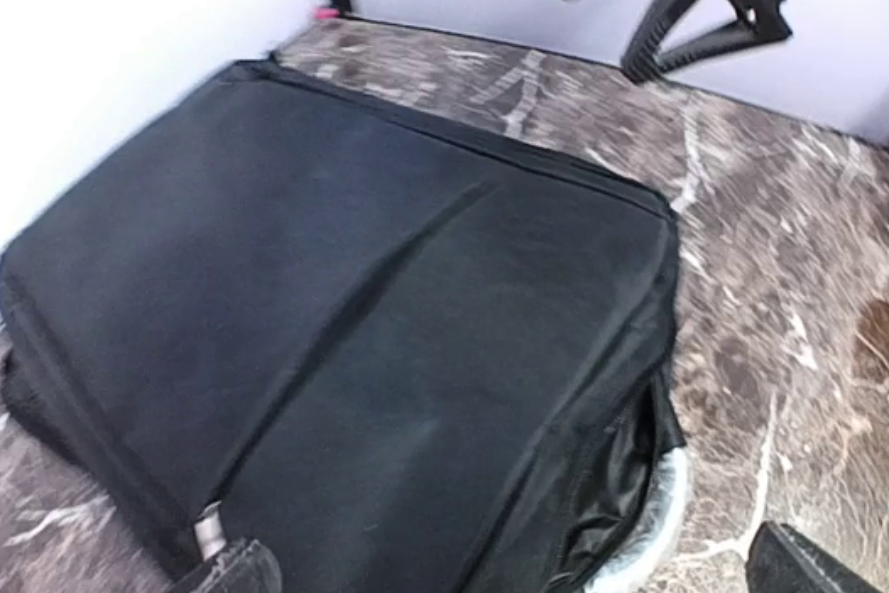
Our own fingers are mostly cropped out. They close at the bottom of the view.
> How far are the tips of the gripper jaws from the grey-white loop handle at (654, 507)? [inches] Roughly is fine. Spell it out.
Nine inches
